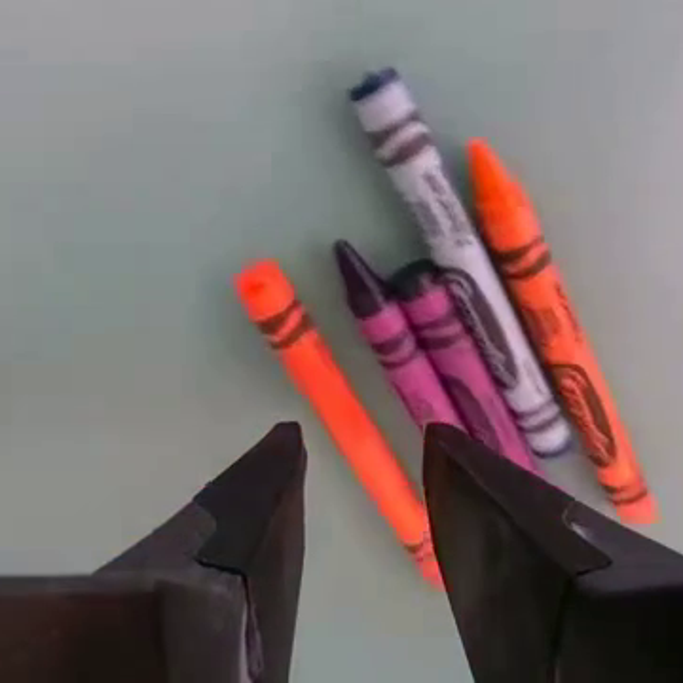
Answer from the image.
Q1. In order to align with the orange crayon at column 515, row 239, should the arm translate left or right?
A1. right

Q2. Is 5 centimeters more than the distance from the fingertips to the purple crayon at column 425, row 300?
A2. yep

